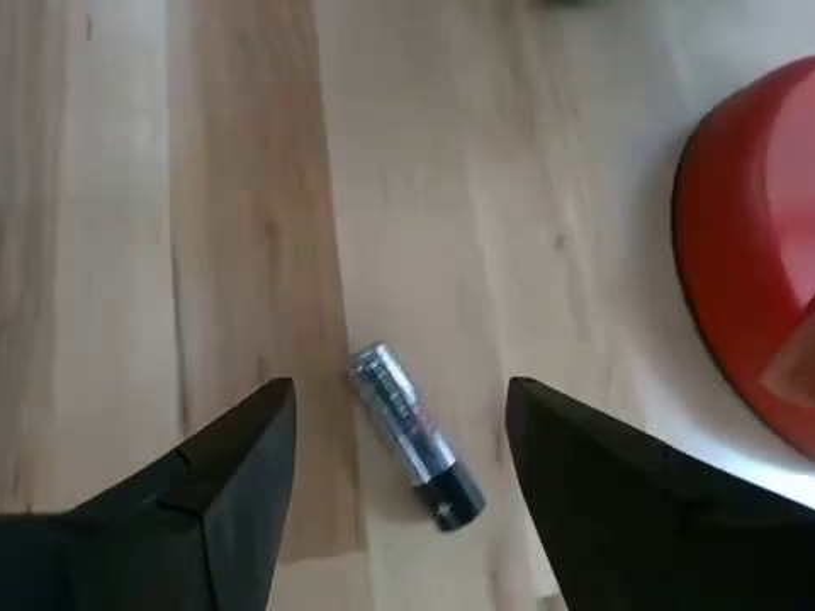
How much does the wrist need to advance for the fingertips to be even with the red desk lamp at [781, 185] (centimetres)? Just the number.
7.3
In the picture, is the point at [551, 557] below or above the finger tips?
below
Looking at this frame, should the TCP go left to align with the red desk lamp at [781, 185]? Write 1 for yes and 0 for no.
0
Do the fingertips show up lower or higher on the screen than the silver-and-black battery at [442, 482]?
higher
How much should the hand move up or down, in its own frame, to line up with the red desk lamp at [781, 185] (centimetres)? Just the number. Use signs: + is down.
-3.2
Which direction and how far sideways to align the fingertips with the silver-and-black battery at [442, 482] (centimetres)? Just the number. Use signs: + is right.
1.1
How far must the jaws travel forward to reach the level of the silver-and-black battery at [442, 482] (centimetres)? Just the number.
1.6
